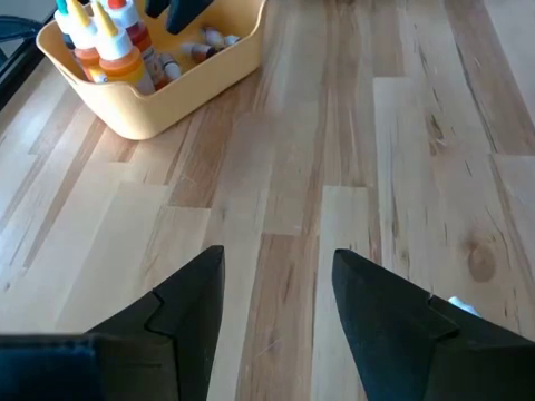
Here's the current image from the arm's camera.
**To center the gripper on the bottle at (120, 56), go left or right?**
left

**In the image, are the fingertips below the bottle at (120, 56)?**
yes

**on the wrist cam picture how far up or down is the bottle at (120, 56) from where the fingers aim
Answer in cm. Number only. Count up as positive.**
+6.8

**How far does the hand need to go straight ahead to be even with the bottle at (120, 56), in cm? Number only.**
21.6

